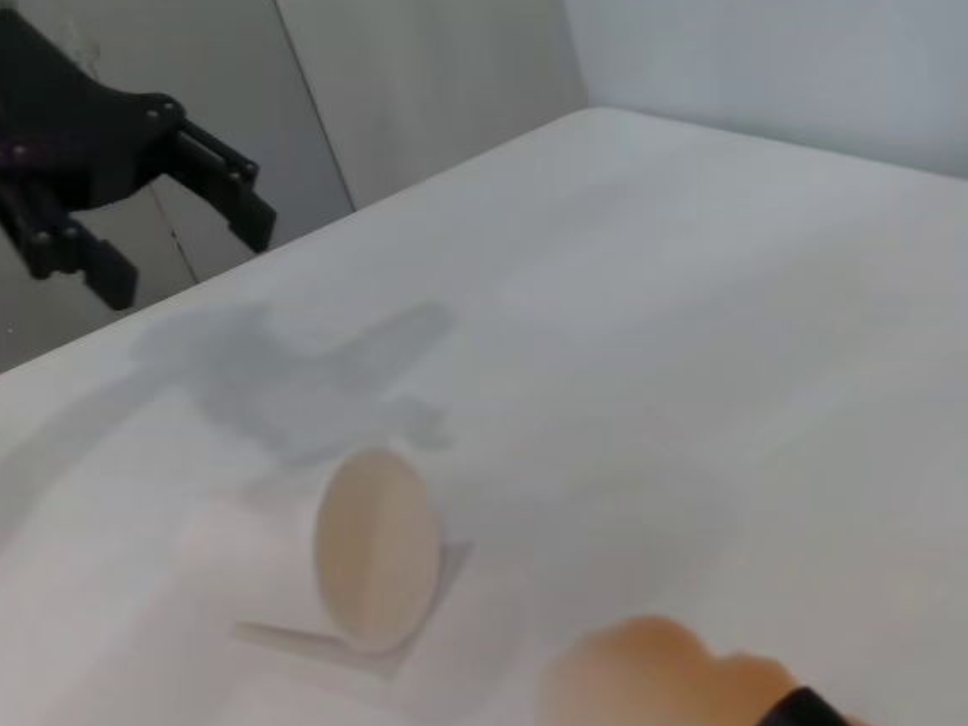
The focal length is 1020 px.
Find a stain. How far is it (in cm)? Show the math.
Position in the image: (641, 687)
Edges: (540, 707), (794, 680)
Size in the image = sqrt((794 - 540)^2 + (707 - 680)^2) = 255 px
Real size ≈ 8.0 cm
Distance from the camera = focal length * real size / size in the image = 1020 * 8.0 / 255 = 32.0 cm
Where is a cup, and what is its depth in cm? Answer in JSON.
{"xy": [321, 586], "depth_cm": 35.6}
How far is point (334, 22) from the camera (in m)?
1.52
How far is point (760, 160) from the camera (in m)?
0.67
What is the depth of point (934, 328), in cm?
45.5
